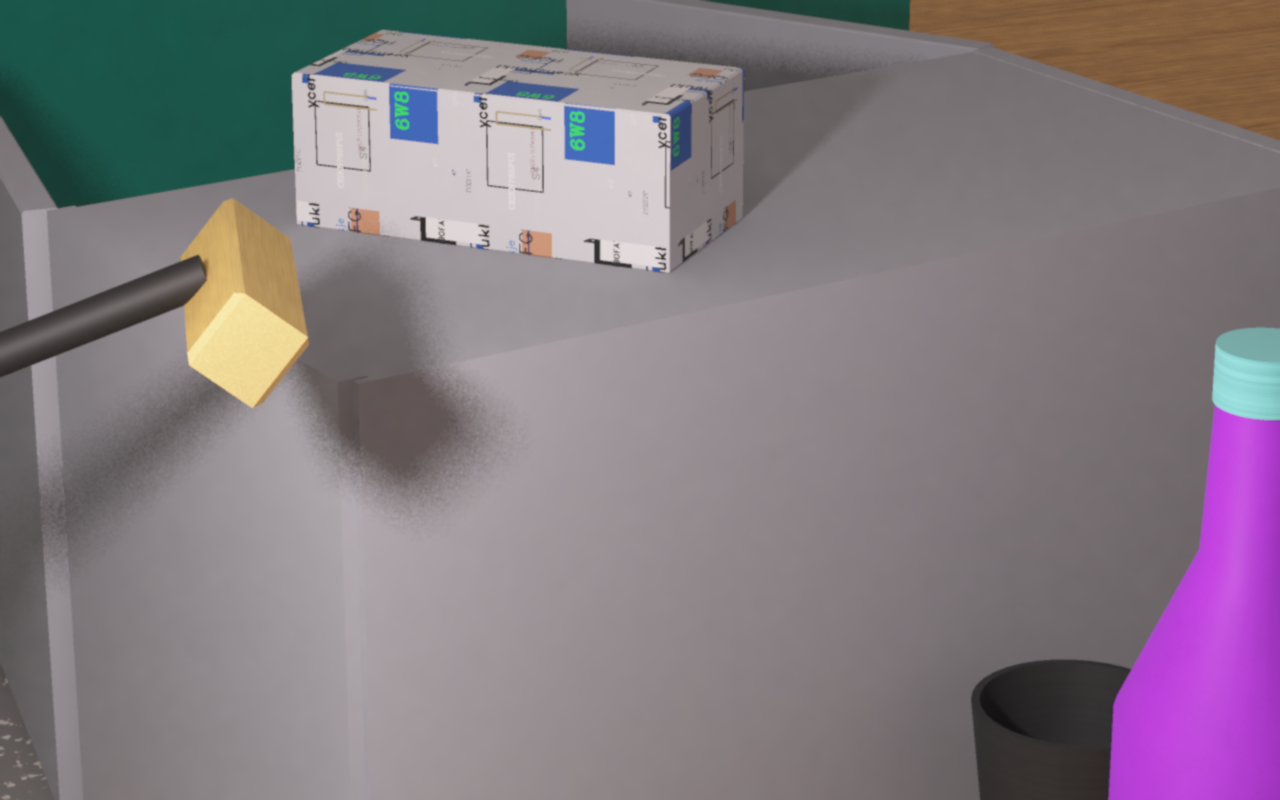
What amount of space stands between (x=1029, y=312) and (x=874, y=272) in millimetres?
75

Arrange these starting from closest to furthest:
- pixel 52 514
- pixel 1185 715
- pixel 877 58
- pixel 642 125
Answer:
pixel 1185 715 → pixel 642 125 → pixel 52 514 → pixel 877 58

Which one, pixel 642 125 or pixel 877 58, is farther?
pixel 877 58

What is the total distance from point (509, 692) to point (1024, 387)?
0.752 feet

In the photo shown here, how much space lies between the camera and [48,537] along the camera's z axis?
50.41 inches

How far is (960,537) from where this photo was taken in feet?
4.03

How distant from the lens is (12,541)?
1.37 m

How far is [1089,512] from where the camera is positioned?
4.134 ft

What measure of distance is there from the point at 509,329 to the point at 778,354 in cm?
10.0

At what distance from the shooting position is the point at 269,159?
73.69 inches

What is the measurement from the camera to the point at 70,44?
5.912ft

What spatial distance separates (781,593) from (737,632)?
0.070ft

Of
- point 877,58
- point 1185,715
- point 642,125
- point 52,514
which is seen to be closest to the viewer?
point 1185,715

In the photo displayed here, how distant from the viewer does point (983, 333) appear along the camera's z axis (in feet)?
3.95

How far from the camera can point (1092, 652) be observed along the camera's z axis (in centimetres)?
128.3

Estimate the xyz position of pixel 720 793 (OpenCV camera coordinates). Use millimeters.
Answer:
(29, 140, 1198)

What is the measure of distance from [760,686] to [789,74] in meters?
0.41

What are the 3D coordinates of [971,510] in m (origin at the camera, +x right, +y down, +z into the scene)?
(0.121, 0.040, 1.226)

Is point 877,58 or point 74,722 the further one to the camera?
point 877,58

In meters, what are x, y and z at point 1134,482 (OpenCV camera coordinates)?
(0.186, 0.031, 1.269)

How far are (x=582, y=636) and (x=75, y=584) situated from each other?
240 millimetres

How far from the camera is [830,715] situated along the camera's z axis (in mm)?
1216
